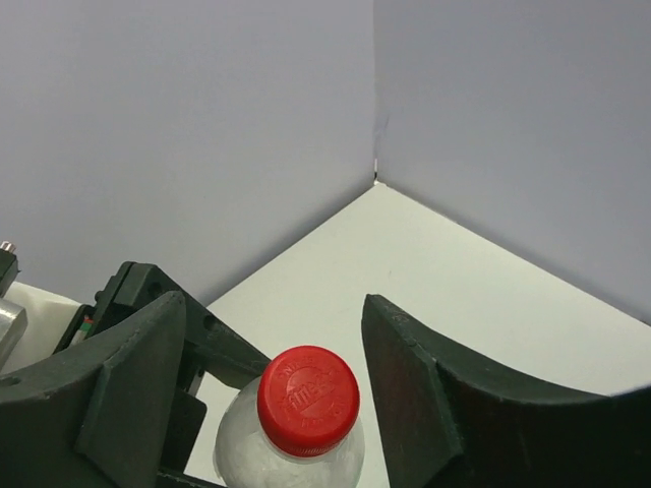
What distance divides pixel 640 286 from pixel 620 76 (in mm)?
329

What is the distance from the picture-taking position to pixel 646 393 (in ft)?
0.134

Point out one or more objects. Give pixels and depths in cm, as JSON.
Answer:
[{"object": "red cap", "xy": [308, 399], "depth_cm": 12.5}]

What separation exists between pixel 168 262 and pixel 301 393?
2.106 ft

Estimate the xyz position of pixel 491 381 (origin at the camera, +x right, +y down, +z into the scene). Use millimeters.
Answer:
(27, 23, 76)

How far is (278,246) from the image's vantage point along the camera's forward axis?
90.1 cm

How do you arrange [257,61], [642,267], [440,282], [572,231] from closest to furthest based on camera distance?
[257,61], [642,267], [572,231], [440,282]

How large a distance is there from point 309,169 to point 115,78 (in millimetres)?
412

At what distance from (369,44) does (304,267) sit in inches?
16.92

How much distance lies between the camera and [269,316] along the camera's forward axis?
0.797m

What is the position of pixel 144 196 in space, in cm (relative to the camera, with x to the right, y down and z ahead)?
(-26.4, -6.9, 62.2)

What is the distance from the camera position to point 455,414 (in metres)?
0.073

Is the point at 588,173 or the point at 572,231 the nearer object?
the point at 588,173

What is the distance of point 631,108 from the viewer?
587 mm

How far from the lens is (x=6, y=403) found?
0.050 m

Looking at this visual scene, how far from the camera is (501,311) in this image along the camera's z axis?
0.777 m

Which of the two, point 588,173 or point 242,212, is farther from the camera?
point 242,212

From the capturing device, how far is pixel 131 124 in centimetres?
55.5
